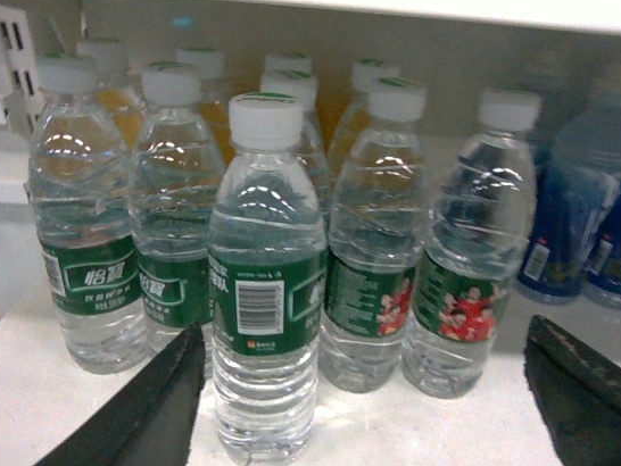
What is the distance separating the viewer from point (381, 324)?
11.95 inches

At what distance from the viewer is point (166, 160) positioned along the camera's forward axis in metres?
0.26

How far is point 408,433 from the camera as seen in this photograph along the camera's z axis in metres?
0.32

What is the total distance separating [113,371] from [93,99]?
200 millimetres

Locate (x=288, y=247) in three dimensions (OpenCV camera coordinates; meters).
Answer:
(-0.010, 0.007, 0.207)

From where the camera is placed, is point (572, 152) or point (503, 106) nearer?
point (503, 106)

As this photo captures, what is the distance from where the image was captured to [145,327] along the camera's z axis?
340 mm

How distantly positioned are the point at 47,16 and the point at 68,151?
0.28 metres

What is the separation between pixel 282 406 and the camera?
0.26 m

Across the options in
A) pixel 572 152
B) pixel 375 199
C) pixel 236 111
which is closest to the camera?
pixel 236 111

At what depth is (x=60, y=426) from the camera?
0.30 meters

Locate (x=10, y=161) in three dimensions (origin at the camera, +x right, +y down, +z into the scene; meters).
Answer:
(-0.356, -0.084, 0.540)

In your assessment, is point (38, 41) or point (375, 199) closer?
point (375, 199)

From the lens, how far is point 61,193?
0.27 metres

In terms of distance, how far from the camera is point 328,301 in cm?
31.8

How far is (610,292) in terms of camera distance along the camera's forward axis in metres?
0.45

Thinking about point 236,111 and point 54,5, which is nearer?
point 236,111

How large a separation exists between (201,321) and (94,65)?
0.564 feet

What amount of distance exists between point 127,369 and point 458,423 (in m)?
0.25

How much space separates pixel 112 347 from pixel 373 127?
9.56 inches

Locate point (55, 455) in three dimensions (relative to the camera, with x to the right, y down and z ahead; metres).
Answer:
(-0.037, 0.032, 0.065)

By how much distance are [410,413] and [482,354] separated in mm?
69

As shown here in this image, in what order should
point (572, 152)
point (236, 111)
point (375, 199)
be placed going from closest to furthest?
point (236, 111) → point (375, 199) → point (572, 152)
